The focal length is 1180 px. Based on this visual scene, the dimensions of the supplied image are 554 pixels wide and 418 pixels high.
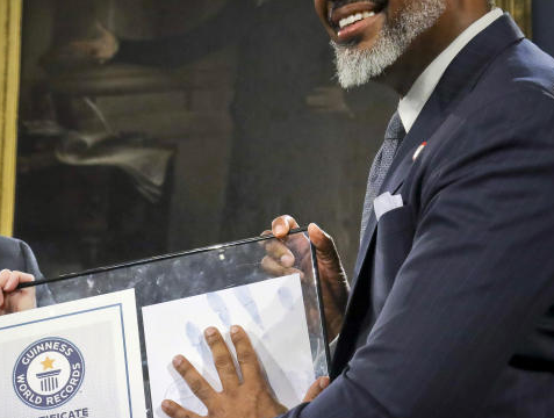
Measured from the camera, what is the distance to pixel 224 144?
14.4ft

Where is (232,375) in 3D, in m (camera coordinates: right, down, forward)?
(-0.07, 0.28, 1.97)

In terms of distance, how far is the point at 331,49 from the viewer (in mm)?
4407

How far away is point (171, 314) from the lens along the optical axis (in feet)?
6.81

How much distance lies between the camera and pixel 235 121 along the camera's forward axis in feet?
14.5

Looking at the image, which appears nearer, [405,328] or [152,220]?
[405,328]

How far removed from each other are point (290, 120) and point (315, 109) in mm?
97

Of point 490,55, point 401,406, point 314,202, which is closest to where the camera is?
point 401,406

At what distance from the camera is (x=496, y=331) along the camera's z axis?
1.60m

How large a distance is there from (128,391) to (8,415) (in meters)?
0.24

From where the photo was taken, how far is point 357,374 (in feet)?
5.37

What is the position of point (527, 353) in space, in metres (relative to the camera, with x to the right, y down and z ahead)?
(0.35, 0.20, 1.67)

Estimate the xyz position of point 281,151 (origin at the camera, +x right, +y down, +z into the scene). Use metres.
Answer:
(0.02, -0.21, 4.39)

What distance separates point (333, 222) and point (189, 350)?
2321 millimetres

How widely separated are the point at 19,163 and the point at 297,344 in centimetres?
273

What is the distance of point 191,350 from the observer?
6.66 feet

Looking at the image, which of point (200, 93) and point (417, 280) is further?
point (200, 93)

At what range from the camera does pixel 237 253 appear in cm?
207

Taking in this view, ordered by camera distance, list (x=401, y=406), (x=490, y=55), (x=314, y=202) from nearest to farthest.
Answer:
(x=401, y=406), (x=490, y=55), (x=314, y=202)

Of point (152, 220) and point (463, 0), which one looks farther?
point (152, 220)

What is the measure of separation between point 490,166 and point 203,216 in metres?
2.73

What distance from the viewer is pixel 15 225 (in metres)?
4.39

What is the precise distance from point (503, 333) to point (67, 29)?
10.8 ft
